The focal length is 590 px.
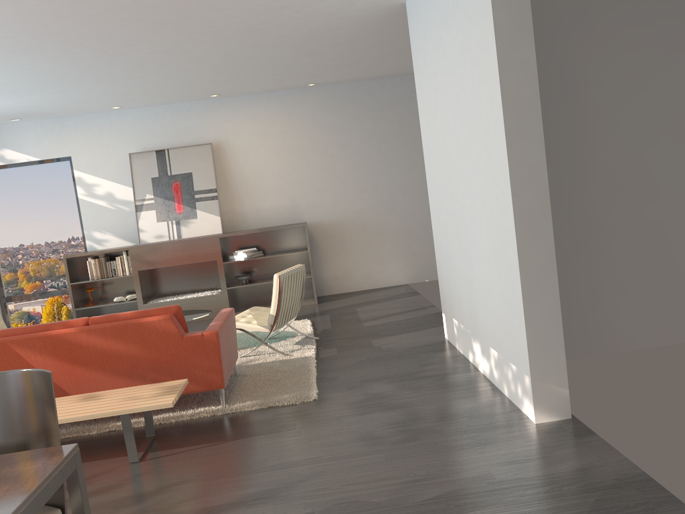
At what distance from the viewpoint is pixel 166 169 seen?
8.64 meters

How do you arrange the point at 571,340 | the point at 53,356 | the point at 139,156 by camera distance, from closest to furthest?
the point at 53,356 → the point at 571,340 → the point at 139,156

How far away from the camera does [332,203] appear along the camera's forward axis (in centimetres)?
902

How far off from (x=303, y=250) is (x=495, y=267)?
4.99 meters

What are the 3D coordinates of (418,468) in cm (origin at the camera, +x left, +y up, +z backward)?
(-40, -114, -313)

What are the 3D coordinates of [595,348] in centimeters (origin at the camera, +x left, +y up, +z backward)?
(-194, -74, -456)

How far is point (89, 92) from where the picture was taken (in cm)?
731

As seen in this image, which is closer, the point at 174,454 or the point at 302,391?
the point at 174,454

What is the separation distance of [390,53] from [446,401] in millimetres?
4843

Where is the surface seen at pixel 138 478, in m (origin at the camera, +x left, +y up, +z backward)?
(1.18, -1.32, -3.45)

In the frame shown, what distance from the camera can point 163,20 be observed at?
16.6 feet

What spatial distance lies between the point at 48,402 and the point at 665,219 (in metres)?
4.31

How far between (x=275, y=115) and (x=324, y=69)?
4.38 ft

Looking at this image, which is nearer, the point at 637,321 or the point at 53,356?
the point at 53,356

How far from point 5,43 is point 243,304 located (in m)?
4.81

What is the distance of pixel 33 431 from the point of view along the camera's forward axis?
2263 millimetres

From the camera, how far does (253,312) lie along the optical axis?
244 inches

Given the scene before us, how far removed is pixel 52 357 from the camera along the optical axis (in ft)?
13.7

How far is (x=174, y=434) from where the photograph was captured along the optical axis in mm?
4076

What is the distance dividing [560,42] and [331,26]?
94.6 inches

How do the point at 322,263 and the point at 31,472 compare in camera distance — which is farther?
the point at 322,263

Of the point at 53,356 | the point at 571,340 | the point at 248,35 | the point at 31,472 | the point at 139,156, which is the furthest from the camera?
the point at 139,156

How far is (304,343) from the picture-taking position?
608 centimetres
